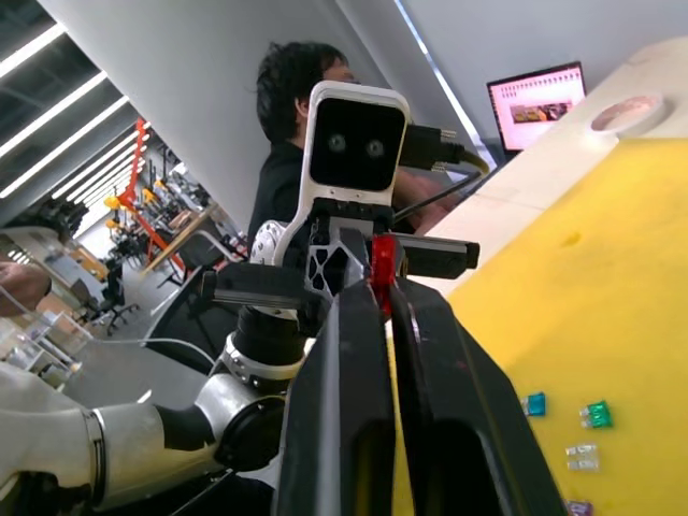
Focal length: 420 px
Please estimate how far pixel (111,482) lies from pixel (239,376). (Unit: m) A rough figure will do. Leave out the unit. 0.10
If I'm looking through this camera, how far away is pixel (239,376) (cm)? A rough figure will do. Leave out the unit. 33
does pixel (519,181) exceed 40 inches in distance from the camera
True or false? false
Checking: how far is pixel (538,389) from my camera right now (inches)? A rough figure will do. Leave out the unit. 13
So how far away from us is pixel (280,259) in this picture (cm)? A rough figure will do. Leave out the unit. 21
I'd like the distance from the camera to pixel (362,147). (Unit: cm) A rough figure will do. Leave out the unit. 20
